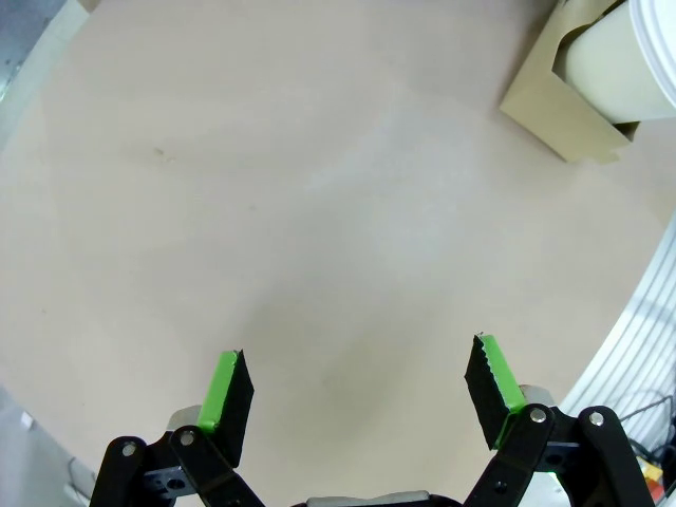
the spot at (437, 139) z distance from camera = 29.0 centimeters.
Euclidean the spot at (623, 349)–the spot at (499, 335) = 35.2 centimeters.
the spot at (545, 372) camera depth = 31.3 centimeters.
